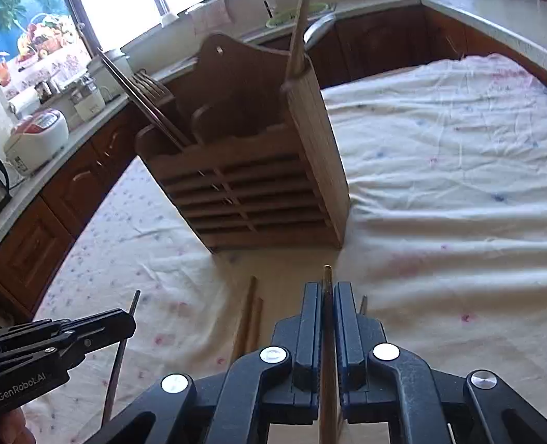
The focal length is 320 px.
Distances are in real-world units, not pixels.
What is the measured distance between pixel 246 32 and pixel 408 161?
156.2 centimetres

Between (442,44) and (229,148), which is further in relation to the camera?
(442,44)

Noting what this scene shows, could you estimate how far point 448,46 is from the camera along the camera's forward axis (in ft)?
2.55

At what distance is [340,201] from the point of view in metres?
0.27

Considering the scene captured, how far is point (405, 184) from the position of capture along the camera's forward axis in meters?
0.28

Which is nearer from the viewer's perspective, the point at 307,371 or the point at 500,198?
the point at 307,371

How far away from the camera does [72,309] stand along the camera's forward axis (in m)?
0.35

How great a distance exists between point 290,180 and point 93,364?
27.4 centimetres

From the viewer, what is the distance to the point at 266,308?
24.7cm

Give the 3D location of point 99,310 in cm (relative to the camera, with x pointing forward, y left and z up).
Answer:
(32.9, 21.0, -10.4)

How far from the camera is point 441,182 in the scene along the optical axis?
10.32 inches

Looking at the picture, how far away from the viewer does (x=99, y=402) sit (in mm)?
233

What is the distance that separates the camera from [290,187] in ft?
0.75

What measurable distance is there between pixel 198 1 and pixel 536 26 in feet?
6.48

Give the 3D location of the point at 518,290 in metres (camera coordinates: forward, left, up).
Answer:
(0.162, -0.159, -0.048)

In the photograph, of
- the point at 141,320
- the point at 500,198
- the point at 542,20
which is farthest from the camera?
the point at 542,20

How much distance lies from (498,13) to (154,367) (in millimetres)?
872

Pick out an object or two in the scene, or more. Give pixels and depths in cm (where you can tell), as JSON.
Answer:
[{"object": "bamboo chopstick", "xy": [328, 424]}, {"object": "sink", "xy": [296, 13]}, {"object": "clothed table", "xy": [499, 215], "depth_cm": 20.8}]
